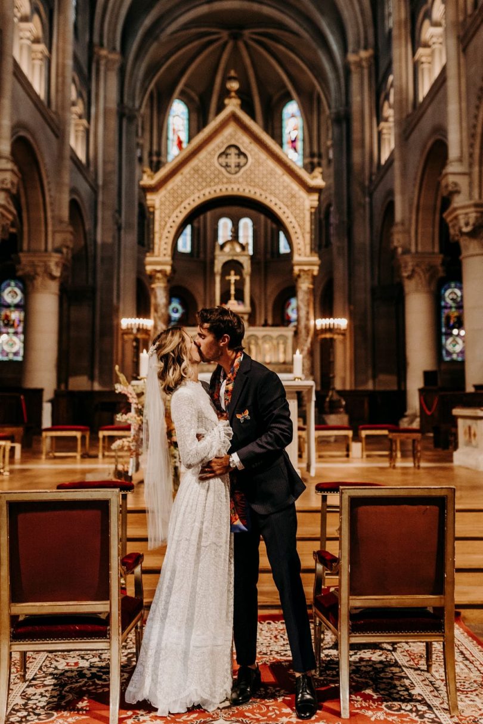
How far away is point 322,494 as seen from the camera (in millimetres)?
3682

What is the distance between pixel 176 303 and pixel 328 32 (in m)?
11.4

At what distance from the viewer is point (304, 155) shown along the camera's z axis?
26.5 m

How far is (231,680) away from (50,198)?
12.6m

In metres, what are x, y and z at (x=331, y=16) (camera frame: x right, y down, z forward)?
(2.60, -10.01, 19.48)

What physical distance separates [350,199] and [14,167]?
38.0ft

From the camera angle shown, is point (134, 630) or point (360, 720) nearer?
point (360, 720)

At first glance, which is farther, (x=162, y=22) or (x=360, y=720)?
(x=162, y=22)

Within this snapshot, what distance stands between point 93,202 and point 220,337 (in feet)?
53.3

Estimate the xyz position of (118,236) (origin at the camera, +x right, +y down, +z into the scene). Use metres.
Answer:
(-3.68, -3.74, 20.08)

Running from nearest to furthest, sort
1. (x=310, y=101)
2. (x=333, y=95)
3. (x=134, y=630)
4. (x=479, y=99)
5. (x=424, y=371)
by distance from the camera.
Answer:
(x=134, y=630)
(x=479, y=99)
(x=424, y=371)
(x=333, y=95)
(x=310, y=101)

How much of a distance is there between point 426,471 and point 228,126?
723cm

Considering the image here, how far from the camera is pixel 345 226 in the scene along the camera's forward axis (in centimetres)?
1984

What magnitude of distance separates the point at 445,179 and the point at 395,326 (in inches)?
315

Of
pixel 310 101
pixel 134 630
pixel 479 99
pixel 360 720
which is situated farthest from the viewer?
pixel 310 101

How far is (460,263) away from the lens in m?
20.1

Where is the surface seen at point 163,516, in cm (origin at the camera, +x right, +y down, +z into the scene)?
(-37, 73, 316)

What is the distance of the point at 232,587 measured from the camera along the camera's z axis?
9.47ft

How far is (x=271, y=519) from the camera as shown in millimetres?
2861

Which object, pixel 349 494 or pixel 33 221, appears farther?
pixel 33 221

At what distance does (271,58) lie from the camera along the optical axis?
25.2m

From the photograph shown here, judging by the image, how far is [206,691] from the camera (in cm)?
271

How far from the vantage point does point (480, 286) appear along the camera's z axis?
1048cm
